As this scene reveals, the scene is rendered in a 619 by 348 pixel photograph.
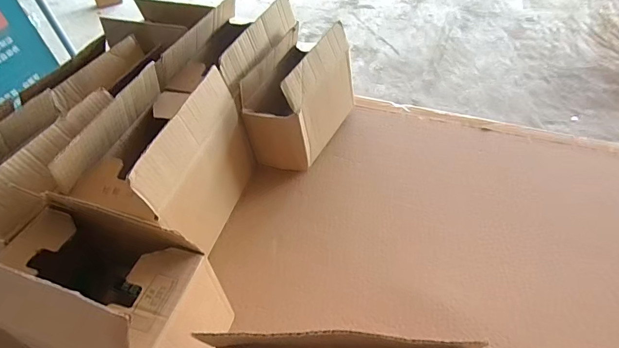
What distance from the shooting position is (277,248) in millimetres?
604

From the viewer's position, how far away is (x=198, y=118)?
1.692ft

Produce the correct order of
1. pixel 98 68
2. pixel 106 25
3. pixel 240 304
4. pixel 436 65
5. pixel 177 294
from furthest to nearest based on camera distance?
pixel 436 65, pixel 106 25, pixel 98 68, pixel 240 304, pixel 177 294

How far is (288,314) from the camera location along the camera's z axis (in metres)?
0.53

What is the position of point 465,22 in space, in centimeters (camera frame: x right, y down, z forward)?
(102.4, -99.9, 250.6)

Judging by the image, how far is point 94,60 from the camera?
0.66 metres

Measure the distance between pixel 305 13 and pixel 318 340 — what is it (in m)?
2.70

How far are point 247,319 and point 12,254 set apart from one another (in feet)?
0.95

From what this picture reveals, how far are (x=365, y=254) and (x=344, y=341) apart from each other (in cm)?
30.4

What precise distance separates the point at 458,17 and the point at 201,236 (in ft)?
8.44

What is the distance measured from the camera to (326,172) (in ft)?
2.25

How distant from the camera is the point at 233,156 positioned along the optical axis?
615 millimetres

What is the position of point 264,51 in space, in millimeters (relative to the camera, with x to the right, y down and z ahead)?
(-76, -207, 646)

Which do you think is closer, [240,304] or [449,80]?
[240,304]

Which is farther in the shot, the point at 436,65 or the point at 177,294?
the point at 436,65

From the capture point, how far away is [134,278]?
15.45 inches

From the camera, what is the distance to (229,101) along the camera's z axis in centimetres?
57.6

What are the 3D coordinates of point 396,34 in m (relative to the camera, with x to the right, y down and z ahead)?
(0.559, -0.898, 2.452)

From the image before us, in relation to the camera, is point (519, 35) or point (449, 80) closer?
point (449, 80)

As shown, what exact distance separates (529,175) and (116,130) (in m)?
0.66

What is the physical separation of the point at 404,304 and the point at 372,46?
207.5 centimetres

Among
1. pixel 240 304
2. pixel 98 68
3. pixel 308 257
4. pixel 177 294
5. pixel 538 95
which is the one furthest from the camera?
pixel 538 95

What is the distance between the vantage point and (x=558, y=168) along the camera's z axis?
25.43 inches
